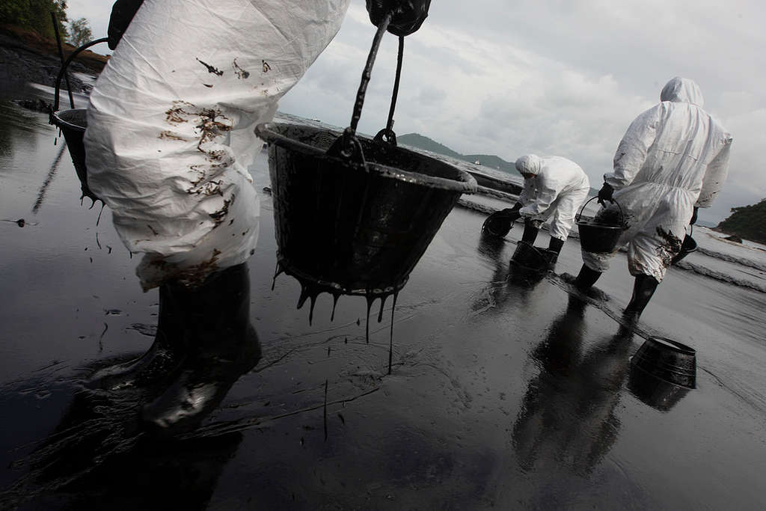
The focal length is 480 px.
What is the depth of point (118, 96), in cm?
60.1
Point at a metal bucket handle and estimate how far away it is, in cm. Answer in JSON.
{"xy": [349, 133], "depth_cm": 63.5}
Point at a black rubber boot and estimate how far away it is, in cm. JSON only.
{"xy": [208, 351], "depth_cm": 80.4}
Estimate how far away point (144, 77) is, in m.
0.602
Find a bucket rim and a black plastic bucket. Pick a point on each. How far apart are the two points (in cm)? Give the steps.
Bucket rim: at (372, 167), depth ≈ 65.2 cm
Black plastic bucket: at (355, 209), depth ≈ 68.8 cm
Gap in the image plane ≈ 5.8 cm
Depth gap = 68.8 - 65.2 = 3.6 cm
Straight-line distance = √(gap in the image plane² + depth gap²) = √(5.8² + 3.6²) = 6.8 cm
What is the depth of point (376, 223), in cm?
70.3
